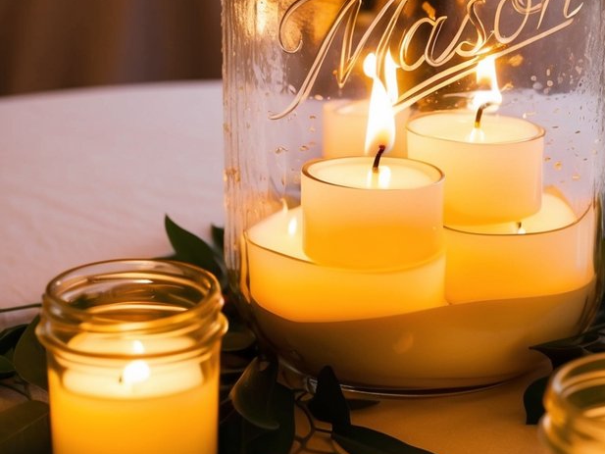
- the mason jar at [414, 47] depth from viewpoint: 23in
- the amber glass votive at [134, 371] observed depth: 20in
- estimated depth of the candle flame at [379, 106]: 23in
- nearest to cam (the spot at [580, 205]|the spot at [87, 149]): the spot at [580, 205]
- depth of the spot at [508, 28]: 23in
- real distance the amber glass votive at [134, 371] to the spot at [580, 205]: 6in
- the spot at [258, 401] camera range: 21in
